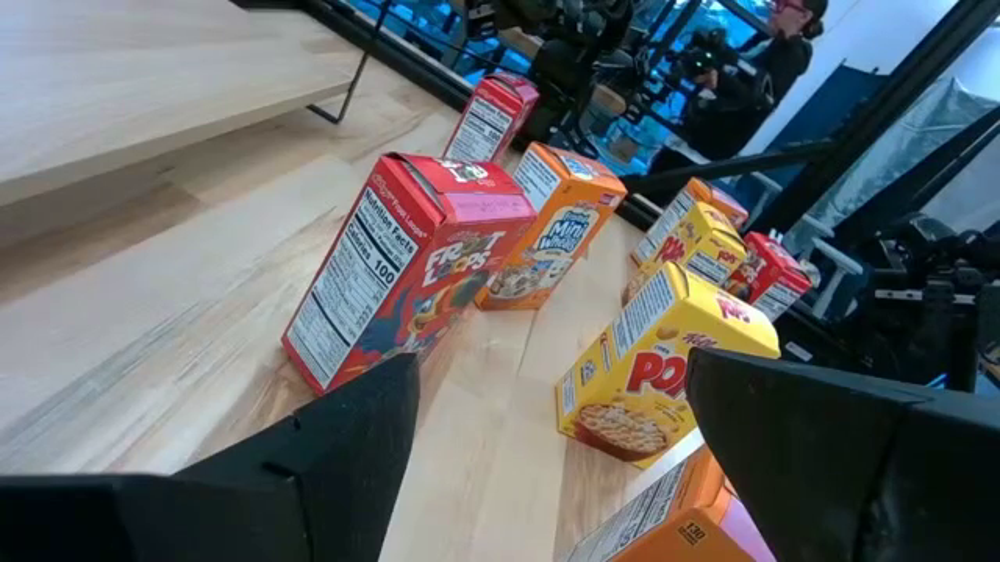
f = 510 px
### Estimate the left/right move needed to align the gripper with the red box @ column 505, row 96.
10mm to the left

### Estimate the left/right move needed to align the gripper with the yellow box @ column 622, row 411.
63mm to the right

### Estimate the left/right move needed to align the gripper with the orange box @ column 685, row 523.
47mm to the right

### if the hand moves 600mm straight ahead, does it still fall short of the red box @ column 505, row 96
Yes or no?
no

### Would the orange box @ column 685, row 523 remain out ahead of the end effector after it moves 38mm forward? Yes or no?
no

### How far in front of the tool tip does the yellow box @ column 622, row 411 sit along the gripper's pointing direction, ignoring sideways offset?
173mm

